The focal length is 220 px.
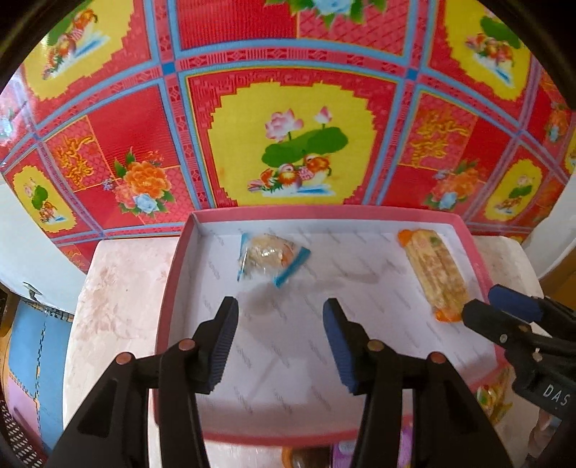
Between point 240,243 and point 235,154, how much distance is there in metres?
0.08

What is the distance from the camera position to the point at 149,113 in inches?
4.19

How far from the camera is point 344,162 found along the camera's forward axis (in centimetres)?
15.1

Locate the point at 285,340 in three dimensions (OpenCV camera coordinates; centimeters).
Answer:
(0.5, 6.9, 14.9)

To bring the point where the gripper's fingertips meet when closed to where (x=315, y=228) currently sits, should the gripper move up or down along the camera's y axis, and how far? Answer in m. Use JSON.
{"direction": "up", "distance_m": 0.050}

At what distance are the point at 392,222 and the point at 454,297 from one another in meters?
0.10

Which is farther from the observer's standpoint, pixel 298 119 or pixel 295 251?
pixel 295 251

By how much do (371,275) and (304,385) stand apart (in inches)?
4.21

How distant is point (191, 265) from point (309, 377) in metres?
0.13

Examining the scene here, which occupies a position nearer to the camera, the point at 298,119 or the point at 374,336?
the point at 298,119

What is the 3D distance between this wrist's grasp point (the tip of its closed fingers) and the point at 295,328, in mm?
38

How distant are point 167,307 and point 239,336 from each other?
56mm

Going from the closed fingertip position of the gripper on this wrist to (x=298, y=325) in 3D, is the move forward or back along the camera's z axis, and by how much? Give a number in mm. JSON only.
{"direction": "forward", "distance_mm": 25}

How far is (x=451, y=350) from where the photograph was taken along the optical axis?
13.3 centimetres

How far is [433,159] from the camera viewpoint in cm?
14.0

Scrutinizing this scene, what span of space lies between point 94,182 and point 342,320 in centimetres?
22.0

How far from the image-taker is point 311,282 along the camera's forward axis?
176 mm

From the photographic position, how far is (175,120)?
0.379 ft

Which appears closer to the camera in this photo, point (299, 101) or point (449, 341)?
point (299, 101)

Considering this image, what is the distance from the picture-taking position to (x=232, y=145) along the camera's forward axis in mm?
137

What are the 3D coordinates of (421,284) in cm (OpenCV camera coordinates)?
(13.1, 3.6, 16.9)

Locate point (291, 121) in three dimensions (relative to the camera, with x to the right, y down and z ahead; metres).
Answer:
(0.008, -0.079, 0.124)

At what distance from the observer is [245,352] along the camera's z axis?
0.14m

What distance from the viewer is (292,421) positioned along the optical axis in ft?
0.37

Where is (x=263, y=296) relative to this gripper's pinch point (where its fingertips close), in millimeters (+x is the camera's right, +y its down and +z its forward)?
(-12, 5, 38)
